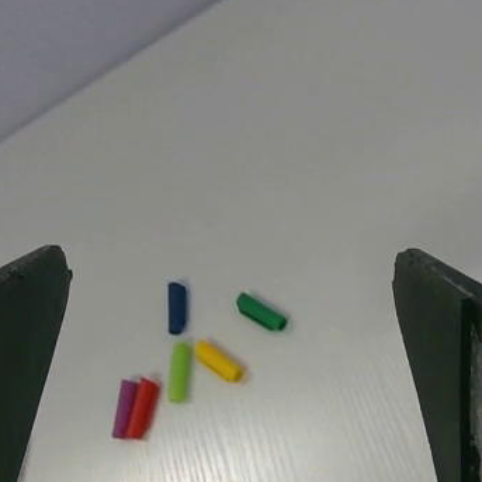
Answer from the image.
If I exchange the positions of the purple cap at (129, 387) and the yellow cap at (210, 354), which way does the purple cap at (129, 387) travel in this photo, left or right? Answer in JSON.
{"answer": "right"}
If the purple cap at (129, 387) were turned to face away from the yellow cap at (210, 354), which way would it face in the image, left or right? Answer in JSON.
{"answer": "left"}
